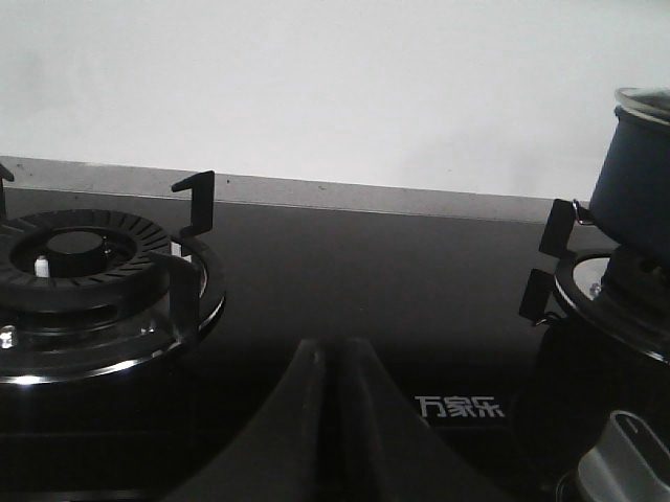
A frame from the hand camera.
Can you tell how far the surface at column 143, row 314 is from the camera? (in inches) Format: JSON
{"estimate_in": 11.6}
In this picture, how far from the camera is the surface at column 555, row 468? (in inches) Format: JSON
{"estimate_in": 9.7}
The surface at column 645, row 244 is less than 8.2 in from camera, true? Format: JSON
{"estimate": false}
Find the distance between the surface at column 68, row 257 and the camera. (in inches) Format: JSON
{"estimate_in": 11.8}
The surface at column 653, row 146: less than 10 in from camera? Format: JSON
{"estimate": false}
